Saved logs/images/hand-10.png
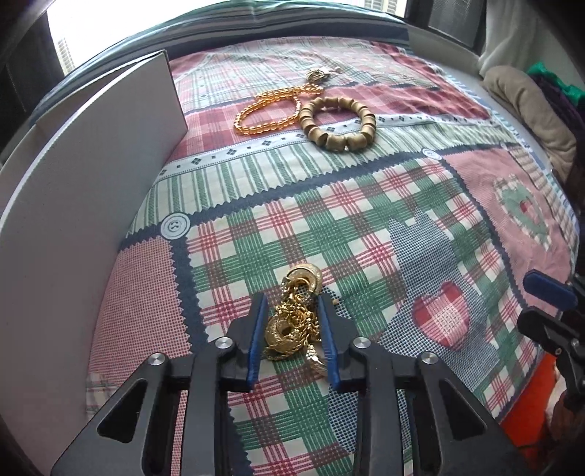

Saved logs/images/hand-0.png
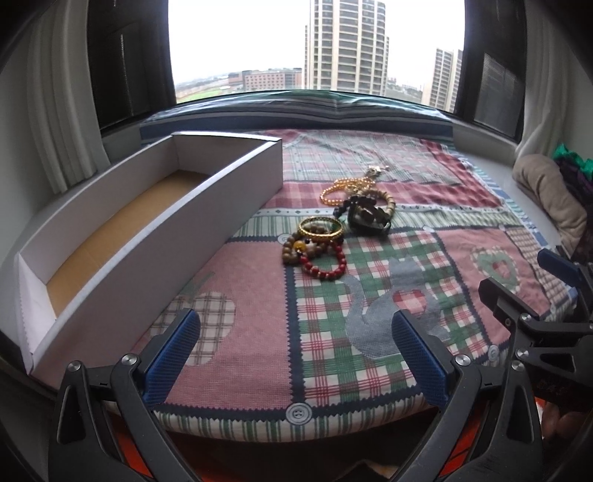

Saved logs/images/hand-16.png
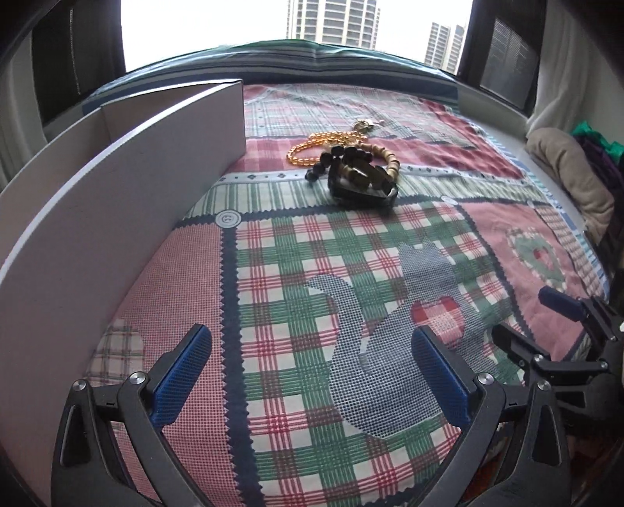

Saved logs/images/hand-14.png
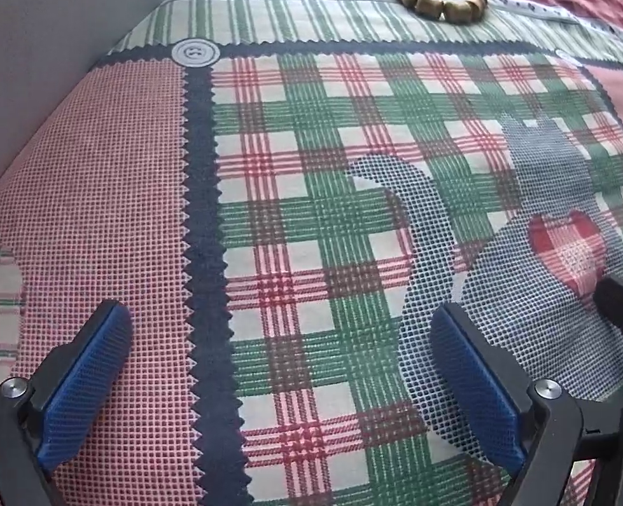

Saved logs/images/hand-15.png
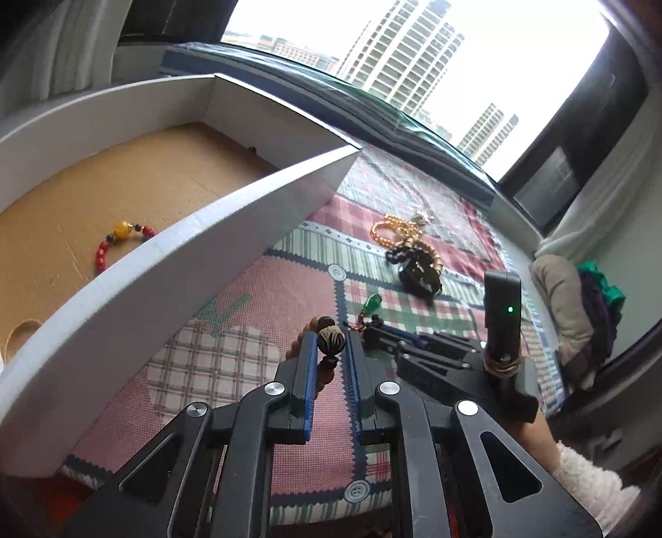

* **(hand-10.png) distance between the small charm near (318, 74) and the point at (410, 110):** 140 millimeters
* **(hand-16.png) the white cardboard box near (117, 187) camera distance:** 119 millimeters
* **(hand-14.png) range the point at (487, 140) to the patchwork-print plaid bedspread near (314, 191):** 85 millimeters
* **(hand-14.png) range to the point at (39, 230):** 118 millimeters
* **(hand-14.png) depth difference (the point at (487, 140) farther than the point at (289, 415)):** 57 millimeters
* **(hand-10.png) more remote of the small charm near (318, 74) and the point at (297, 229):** the small charm near (318, 74)
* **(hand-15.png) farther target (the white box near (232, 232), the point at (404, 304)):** the point at (404, 304)
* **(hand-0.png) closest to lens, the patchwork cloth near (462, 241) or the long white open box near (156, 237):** the long white open box
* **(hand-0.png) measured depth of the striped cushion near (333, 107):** 653 millimeters
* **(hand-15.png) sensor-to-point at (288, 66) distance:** 508 millimeters
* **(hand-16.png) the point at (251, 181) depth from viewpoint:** 244 millimeters
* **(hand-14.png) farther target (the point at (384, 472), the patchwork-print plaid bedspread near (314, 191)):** the patchwork-print plaid bedspread near (314, 191)
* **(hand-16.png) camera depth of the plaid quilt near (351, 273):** 181 millimeters
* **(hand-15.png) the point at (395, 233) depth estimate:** 417 millimeters
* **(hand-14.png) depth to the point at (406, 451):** 100 millimeters
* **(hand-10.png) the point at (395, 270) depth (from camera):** 132 millimeters
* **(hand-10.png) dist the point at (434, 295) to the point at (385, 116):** 200 millimeters
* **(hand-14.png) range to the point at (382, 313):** 123 millimeters
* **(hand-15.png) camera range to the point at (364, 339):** 248 millimeters
